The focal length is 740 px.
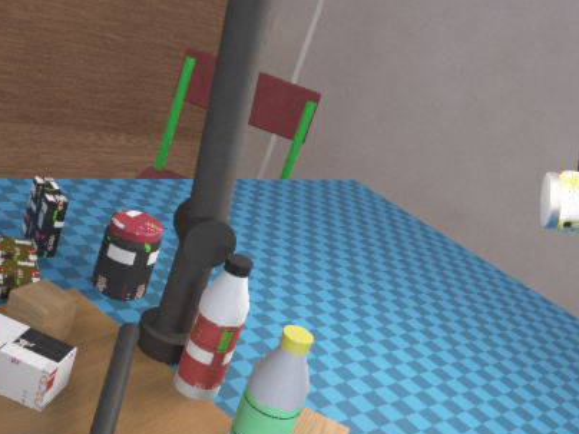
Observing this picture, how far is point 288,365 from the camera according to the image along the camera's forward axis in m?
0.69

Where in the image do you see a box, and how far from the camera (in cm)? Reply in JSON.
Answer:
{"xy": [45, 217], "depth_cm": 97.5}

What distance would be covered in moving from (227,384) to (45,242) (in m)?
0.32

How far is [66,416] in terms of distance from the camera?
738mm

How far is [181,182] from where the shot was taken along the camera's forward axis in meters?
1.43

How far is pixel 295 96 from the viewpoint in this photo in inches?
85.94

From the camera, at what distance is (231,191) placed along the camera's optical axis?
2.698ft

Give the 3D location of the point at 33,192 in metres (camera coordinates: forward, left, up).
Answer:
(1.016, 0.352, 0.034)

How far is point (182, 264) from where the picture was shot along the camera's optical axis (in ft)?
2.77

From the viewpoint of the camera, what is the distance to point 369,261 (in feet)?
4.56

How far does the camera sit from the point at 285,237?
4.467 feet

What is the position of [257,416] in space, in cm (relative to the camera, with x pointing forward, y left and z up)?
(70.4, 3.1, -18.8)
